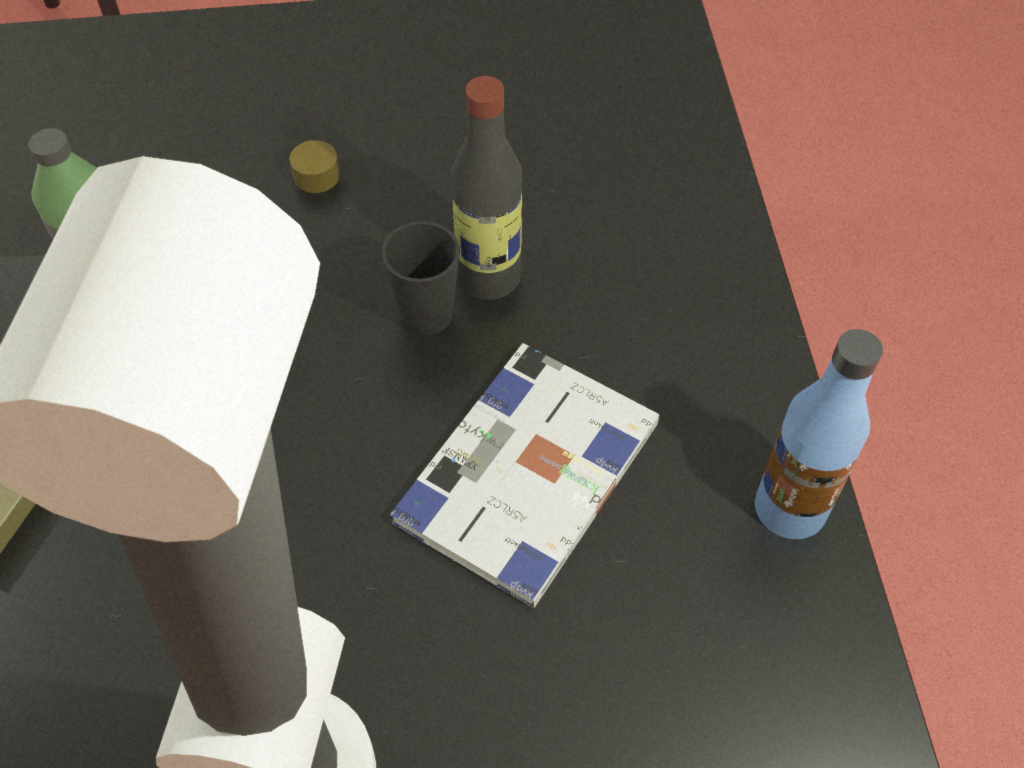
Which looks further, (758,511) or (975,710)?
(975,710)

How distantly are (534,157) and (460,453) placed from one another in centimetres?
36.0

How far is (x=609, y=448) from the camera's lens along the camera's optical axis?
100.0 cm

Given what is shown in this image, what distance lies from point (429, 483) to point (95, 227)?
0.622m

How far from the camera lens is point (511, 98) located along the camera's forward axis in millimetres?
1249

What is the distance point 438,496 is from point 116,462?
2.029 feet

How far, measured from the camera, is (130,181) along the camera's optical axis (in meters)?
0.383

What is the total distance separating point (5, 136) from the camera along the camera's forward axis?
1217 millimetres

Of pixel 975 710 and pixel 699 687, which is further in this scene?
pixel 975 710

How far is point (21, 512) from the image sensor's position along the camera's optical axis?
0.970 m

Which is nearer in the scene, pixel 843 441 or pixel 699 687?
pixel 843 441

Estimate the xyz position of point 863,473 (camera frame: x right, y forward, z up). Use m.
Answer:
(0.510, 1.727, -0.130)

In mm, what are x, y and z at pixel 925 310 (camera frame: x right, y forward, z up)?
(657, 1889, 117)

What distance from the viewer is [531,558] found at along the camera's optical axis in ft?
3.098

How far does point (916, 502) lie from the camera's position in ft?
5.584

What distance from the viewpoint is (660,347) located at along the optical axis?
42.34 inches

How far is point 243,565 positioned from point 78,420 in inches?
6.13
